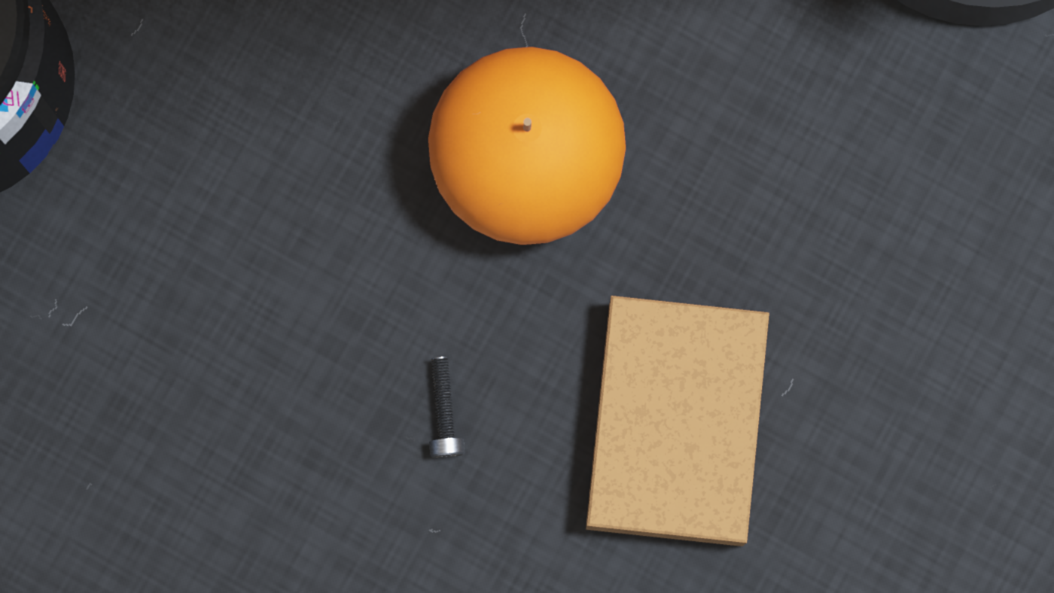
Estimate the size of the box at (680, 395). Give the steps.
Real size: about 7.6 cm
Opposite edges: (666, 537), (690, 304)
Apparent size = sqrt((690 - 666)^2 + (537 - 304)^2) = 234 px
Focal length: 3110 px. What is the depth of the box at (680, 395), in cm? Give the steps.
Depth = focal length * real size / apparent size = 3110 * 7.6 / 234 = 101.0 cm
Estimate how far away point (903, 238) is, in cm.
103.7
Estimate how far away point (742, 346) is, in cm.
101.1
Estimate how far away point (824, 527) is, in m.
1.023
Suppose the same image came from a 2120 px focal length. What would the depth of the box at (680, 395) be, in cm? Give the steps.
Depth = focal length * real size / apparent size = 2120 * 7.6 / 234 = 68.9 cm
